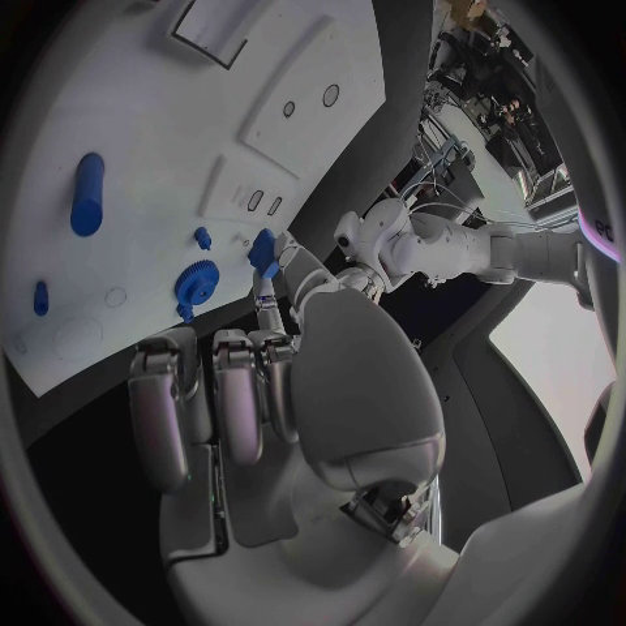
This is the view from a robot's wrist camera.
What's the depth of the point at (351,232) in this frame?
Approx. 0.24m.
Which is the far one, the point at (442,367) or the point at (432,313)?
The point at (432,313).
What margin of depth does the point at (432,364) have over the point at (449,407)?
Approx. 0.83m.
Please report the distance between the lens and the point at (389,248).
Approx. 0.24m.
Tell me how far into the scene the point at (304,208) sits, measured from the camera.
Approx. 0.28m.
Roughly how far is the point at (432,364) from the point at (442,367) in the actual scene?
Approx. 0.25m.
